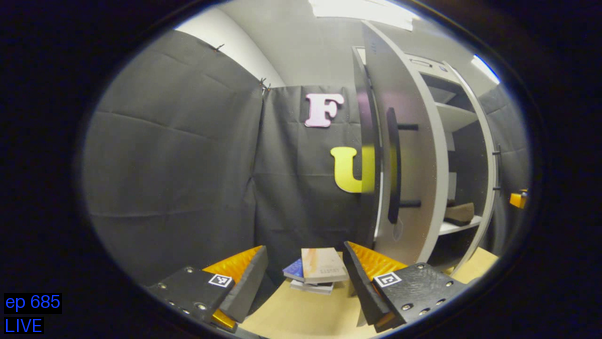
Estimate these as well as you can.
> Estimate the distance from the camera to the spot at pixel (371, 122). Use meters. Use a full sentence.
The picture puts the spot at pixel (371, 122) at a depth of 0.393 m.
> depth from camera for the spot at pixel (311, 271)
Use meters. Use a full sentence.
The depth of the spot at pixel (311, 271) is 0.537 m.
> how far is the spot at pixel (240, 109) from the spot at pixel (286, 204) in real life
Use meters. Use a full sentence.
Measured in 3D, the distance from the spot at pixel (286, 204) to the spot at pixel (240, 109) is 0.802 m.
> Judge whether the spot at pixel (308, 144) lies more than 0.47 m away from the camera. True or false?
True
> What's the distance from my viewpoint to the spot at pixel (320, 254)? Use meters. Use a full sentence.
The distance from the camera to the spot at pixel (320, 254) is 0.698 m.
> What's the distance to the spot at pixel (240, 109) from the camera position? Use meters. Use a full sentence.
The camera is separated from the spot at pixel (240, 109) by 0.894 m.
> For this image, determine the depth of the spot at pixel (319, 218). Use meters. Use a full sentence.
The spot at pixel (319, 218) lies at roughly 0.960 m from the camera.
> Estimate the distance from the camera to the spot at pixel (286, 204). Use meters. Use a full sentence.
The picture puts the spot at pixel (286, 204) at a depth of 0.985 m.
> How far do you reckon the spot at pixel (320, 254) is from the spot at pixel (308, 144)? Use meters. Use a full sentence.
The spot at pixel (308, 144) lies at a distance from the spot at pixel (320, 254) of about 0.787 m.
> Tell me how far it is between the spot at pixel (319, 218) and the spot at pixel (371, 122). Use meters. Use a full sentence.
Between the spot at pixel (319, 218) and the spot at pixel (371, 122), the distance is 0.779 m.
